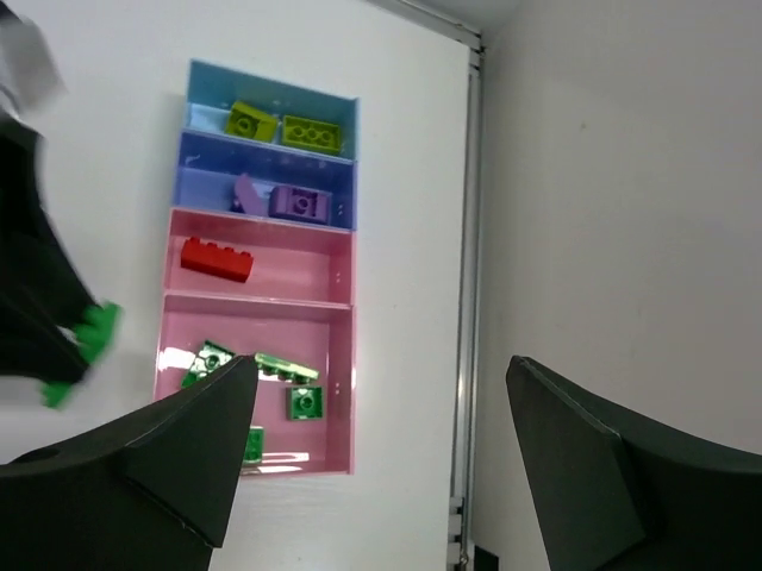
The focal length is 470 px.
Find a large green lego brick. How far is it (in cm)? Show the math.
Location: (305, 399)
Edge pixels: (287, 403), (322, 403)
Span in the image = 322 - 287 = 35 px
Real span ~ 3.4 cm
Depth = focal length * real span / span in the image = 470 * 3.4 / 35 = 45.7 cm
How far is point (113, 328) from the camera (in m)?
0.269
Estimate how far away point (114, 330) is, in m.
0.269
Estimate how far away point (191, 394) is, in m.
0.102
